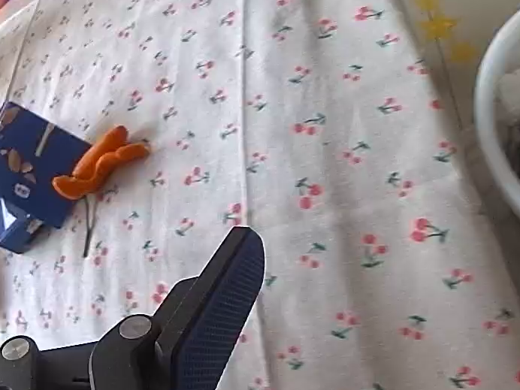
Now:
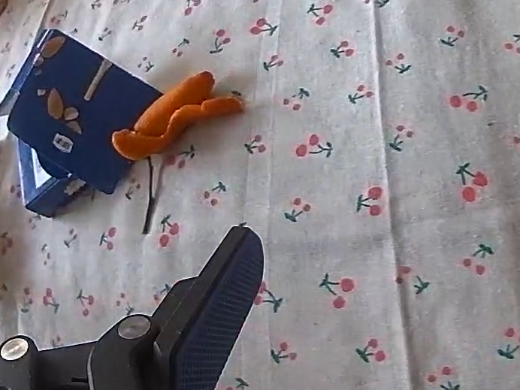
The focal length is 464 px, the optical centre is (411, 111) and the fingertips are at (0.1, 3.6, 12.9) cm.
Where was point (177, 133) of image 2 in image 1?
[104, 176]
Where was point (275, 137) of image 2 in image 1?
[171, 172]
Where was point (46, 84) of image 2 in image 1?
[7, 145]
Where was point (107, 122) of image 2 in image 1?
[53, 171]
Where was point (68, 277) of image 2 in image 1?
[33, 299]
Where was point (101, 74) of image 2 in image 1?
[47, 134]
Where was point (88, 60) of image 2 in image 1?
[37, 124]
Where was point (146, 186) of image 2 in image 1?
[84, 220]
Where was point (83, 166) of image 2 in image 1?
[38, 208]
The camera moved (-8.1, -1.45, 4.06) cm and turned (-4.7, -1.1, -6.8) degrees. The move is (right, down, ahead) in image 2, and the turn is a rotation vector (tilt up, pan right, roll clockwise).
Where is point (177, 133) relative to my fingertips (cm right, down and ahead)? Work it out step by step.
Same point in image 1: (104, 176)
Lens distortion: too large to triangulate
Depth by eye ~ 23.0 cm
Right of the camera ~ -12.8 cm
Down from the camera ~ 1.2 cm
From the fingertips = (right, down, depth) - fingertips = (-12.8, 1.2, 23.0) - (0.1, 3.6, 12.9) = (-12.9, -2.4, 10.1) cm
Between the fingers? no
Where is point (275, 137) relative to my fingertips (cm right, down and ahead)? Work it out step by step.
Same point in image 1: (171, 172)
Lens distortion: too large to triangulate
Depth by eye ~ 22.9 cm
Right of the camera ~ -7.0 cm
Down from the camera ~ 1.4 cm
From the fingertips = (right, down, depth) - fingertips = (-7.0, 1.4, 22.9) - (0.1, 3.6, 12.9) = (-7.1, -2.2, 10.0) cm
Between the fingers? no
